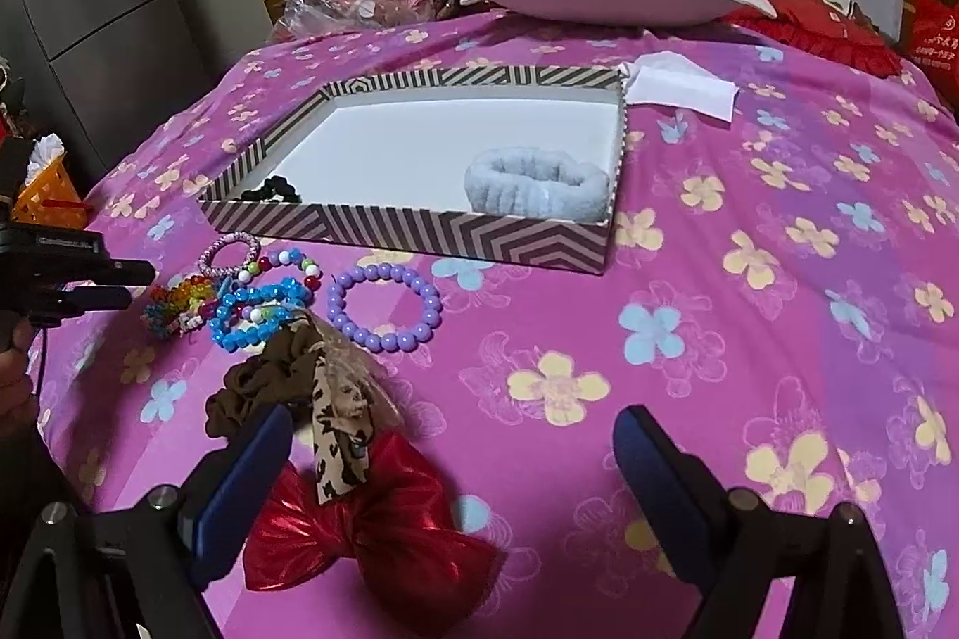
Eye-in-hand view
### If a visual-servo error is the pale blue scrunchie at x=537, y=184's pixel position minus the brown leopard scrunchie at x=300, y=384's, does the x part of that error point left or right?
right

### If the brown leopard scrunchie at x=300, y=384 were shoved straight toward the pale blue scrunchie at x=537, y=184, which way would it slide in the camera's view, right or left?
right

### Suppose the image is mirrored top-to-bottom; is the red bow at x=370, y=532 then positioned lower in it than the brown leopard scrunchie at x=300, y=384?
no

